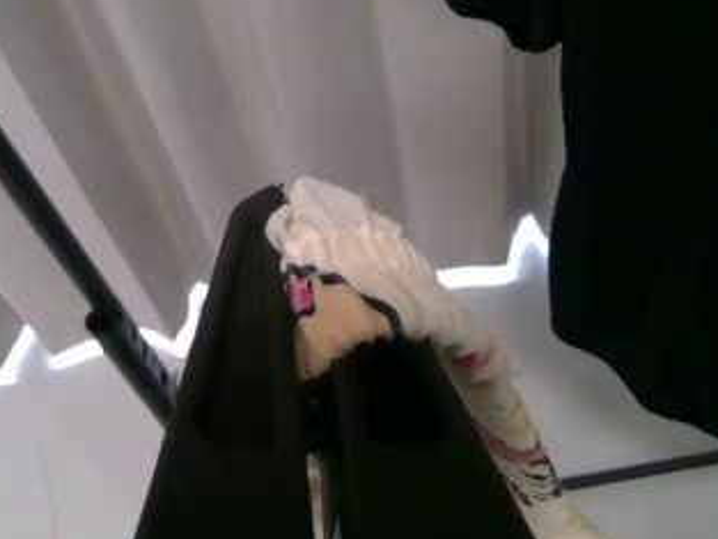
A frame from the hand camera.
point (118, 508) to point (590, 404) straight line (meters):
0.79
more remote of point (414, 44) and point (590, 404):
point (590, 404)
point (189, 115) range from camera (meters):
1.04
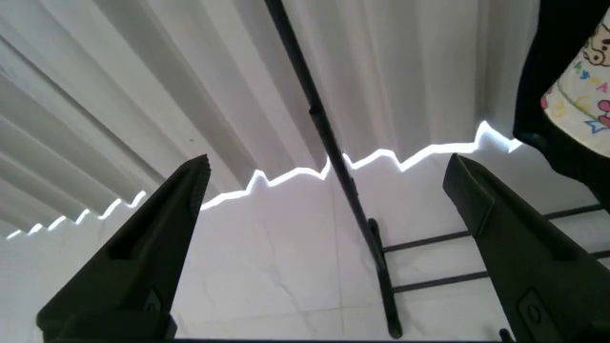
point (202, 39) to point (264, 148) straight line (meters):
0.49
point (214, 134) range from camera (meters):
1.23
